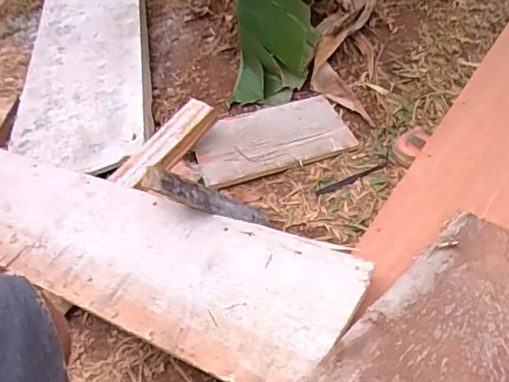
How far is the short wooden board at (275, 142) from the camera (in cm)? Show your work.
Edge pixels: (196, 165), (345, 123)
True span ~ 30.6 cm
Span in the image = sqrt((345 - 196)**2 + (165 - 123)**2) = 155 px
Focal length ~ 500 px
Distance from the camera = focal length * true span / span in the image = 500 * 30.6 / 155 = 98.7 cm
